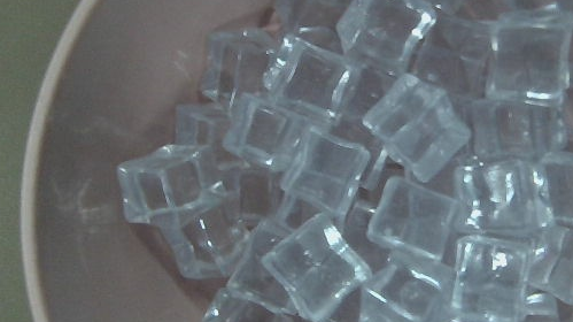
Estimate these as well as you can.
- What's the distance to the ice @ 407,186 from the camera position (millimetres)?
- It's about 162 millimetres away.
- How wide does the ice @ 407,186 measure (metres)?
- roughly 0.023 metres
